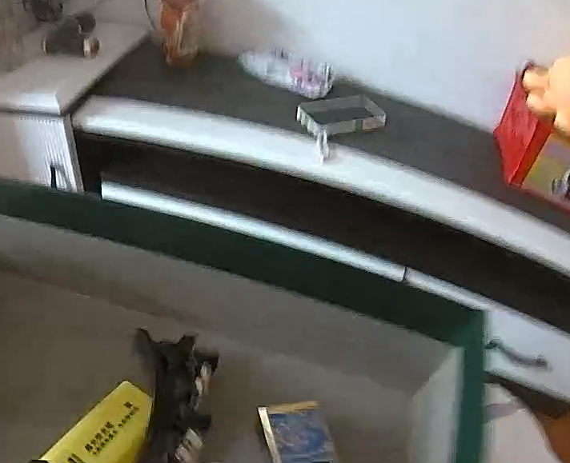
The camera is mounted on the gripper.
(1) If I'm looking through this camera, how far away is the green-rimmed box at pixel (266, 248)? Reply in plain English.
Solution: 0.148 m, roughly.
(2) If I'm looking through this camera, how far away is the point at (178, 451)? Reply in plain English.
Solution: 0.124 m, roughly.
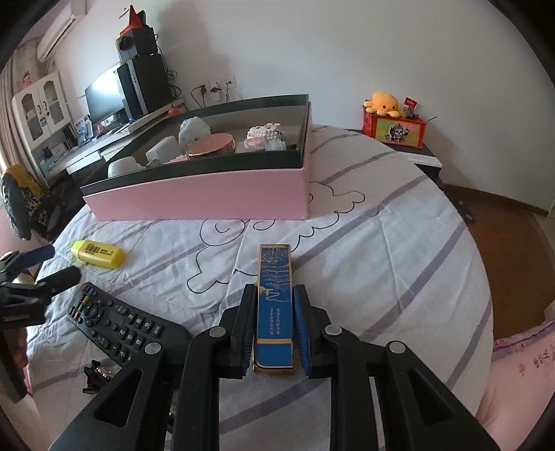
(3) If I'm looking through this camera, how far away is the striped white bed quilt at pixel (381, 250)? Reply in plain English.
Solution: 0.134 m, roughly.
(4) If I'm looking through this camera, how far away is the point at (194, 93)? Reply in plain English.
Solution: 1.047 m, roughly.
